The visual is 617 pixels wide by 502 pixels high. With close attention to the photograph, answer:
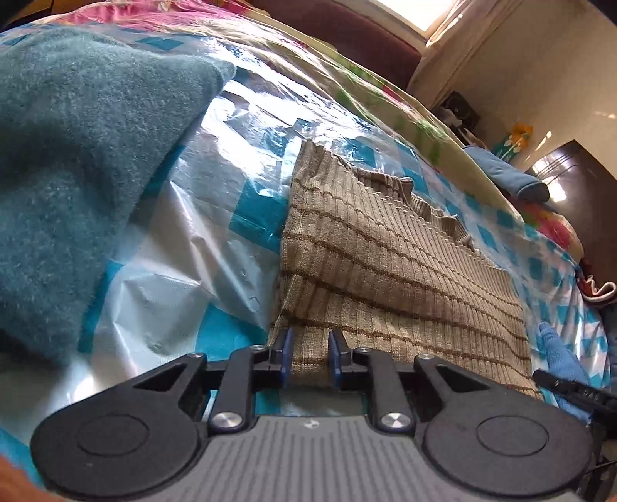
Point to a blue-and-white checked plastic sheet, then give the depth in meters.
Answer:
(215, 216), 0.177 meters

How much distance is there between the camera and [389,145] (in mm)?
455

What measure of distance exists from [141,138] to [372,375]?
6.36 inches

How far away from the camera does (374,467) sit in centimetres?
4.5

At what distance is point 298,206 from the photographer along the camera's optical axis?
0.690 ft

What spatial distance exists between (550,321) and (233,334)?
2.323 feet

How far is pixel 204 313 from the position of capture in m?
0.143

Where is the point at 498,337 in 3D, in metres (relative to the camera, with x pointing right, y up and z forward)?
(0.199, -0.074, 0.250)

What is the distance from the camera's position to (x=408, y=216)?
0.297m

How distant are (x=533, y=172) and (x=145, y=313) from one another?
197.8cm

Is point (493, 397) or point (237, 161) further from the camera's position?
point (237, 161)

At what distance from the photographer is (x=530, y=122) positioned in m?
1.301

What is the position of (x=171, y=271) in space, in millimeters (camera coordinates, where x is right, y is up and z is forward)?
(-75, -2, 142)

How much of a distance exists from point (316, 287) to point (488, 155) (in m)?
1.123

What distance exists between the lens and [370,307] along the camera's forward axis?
0.640 ft

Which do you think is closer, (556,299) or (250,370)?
(250,370)

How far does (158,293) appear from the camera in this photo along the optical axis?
13.0 cm

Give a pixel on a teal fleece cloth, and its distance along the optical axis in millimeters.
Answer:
(76, 170), 91 millimeters

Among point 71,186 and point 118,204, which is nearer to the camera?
point 71,186
